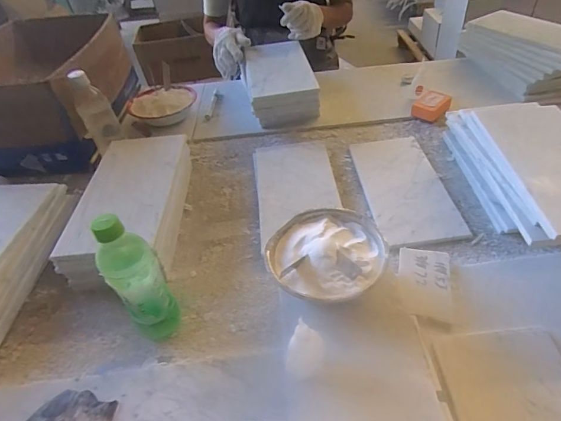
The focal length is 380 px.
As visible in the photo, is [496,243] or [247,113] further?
[247,113]

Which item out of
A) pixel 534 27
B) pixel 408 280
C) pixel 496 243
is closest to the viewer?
pixel 408 280

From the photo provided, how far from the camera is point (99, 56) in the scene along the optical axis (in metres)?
0.853

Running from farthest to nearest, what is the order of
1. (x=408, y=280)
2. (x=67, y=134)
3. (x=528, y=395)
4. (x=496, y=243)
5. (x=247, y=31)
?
(x=247, y=31) > (x=67, y=134) > (x=496, y=243) > (x=408, y=280) > (x=528, y=395)

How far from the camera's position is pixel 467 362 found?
18.09 inches

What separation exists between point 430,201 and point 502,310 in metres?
0.236

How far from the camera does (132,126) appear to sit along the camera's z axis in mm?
979

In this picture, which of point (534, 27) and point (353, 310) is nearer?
point (353, 310)

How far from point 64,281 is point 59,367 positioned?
0.494 feet

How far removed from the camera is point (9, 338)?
577 mm

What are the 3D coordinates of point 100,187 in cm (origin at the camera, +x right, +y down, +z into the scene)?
(-30.7, -3.9, 67.7)

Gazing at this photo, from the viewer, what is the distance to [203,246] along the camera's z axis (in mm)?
678

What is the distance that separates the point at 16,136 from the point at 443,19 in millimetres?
2504

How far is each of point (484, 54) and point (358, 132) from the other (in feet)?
1.470

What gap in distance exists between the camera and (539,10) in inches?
83.60

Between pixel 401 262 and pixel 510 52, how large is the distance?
72.8cm

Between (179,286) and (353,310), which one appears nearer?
(353,310)

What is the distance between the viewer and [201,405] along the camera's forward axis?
0.472 meters

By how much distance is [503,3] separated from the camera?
6.846 ft

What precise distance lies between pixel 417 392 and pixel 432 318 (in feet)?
0.494

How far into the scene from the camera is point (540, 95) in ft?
2.969

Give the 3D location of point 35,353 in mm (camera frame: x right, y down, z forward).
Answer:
(-348, 204, 569)

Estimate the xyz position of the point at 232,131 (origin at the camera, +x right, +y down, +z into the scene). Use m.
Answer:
(-0.115, -0.191, 0.927)
